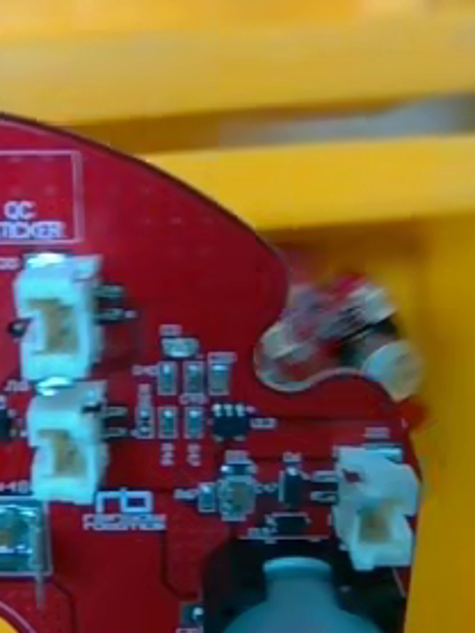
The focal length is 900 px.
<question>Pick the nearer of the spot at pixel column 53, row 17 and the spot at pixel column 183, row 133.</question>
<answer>the spot at pixel column 183, row 133</answer>
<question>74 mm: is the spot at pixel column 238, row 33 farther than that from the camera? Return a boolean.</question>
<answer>true</answer>
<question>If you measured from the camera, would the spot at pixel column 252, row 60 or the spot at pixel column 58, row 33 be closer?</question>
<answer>the spot at pixel column 252, row 60</answer>
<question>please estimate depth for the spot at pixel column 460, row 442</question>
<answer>approximately 238 mm</answer>
